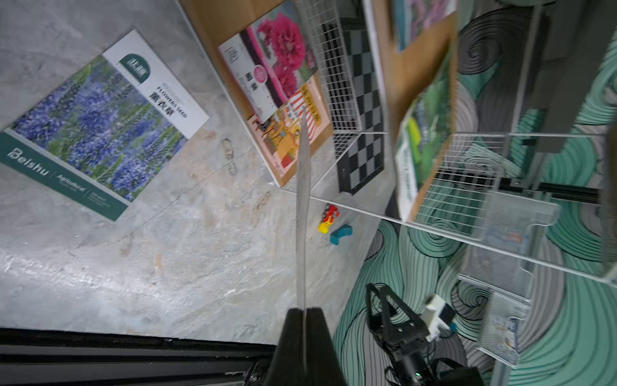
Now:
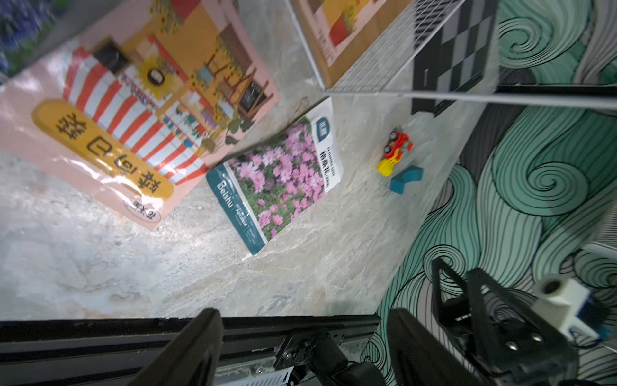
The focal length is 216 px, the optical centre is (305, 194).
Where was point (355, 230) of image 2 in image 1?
[305, 273]
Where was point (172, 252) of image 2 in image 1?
[183, 289]
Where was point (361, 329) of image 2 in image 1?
hidden
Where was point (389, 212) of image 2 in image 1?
[332, 259]
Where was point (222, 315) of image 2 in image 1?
[207, 338]
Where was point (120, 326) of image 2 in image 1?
[144, 341]
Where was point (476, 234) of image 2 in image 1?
[400, 274]
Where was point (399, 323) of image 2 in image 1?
on the gripper
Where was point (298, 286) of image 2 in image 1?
[262, 318]
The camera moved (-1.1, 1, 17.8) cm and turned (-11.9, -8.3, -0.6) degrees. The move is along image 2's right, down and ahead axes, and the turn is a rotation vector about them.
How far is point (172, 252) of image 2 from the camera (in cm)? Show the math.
In image 1: (183, 289)
Lens distortion: small, but non-square pixels can throw off triangulation
Depth by eye ≈ 21.5 cm
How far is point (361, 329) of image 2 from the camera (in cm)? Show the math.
In image 1: hidden, so can't triangulate
Depth by eye ≈ 57.9 cm
